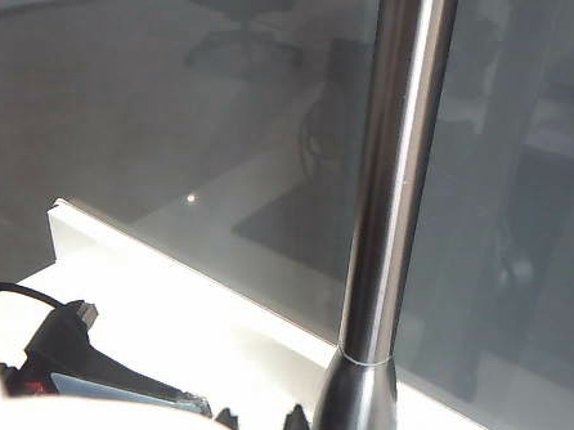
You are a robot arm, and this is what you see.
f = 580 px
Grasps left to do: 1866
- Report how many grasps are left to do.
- 1866 grasps
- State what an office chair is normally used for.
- It is used for sitting on, usually while working at a desk.
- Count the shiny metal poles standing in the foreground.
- One pole
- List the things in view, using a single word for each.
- pole, ledge, cable, glass, chair
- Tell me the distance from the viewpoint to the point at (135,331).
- The point at (135,331) has a depth from the camera of 17.9 inches.
